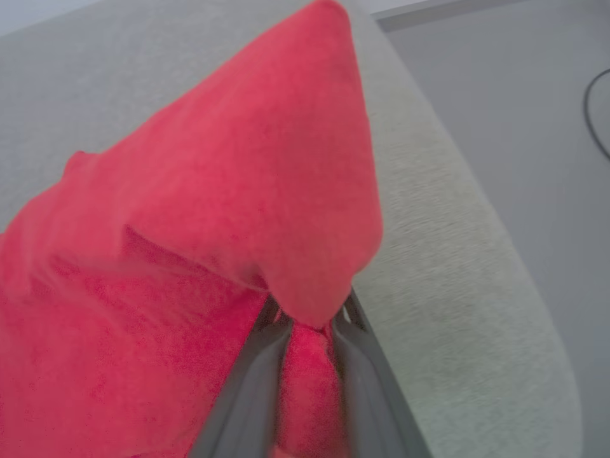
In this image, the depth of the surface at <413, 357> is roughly 6 inches.
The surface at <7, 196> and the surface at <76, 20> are 7 inches apart.
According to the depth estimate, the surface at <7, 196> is 8 inches from the camera.
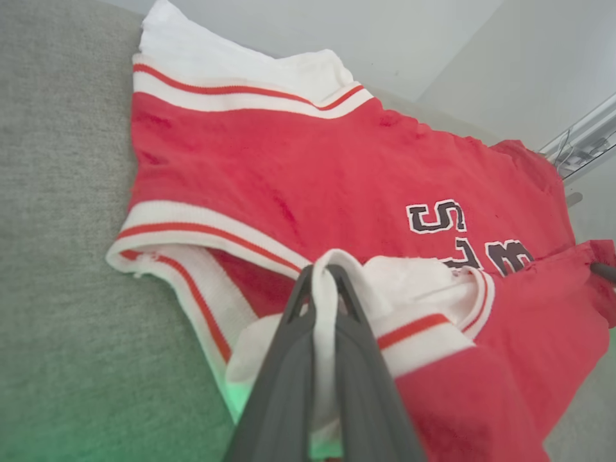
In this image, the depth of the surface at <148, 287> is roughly 5 inches.
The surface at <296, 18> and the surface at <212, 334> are 16 inches apart.
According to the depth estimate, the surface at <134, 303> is 4 inches from the camera.
